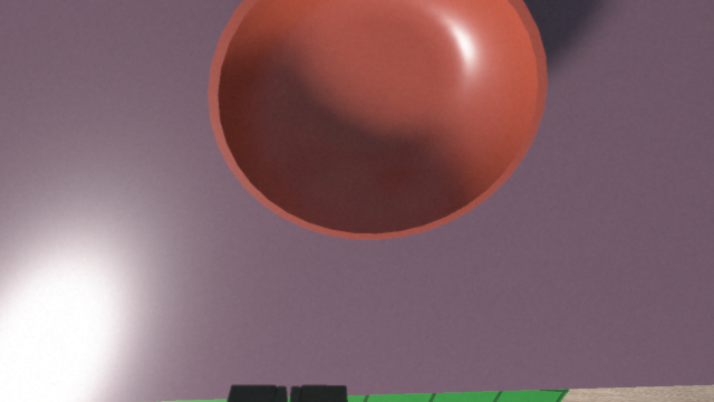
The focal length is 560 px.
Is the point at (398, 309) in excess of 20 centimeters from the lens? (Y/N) Y
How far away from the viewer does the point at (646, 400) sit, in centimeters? approx. 184.0 centimeters
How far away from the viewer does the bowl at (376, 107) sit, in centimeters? approx. 20.4 centimeters
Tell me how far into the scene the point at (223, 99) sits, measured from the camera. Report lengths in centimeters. approx. 17.6 centimeters
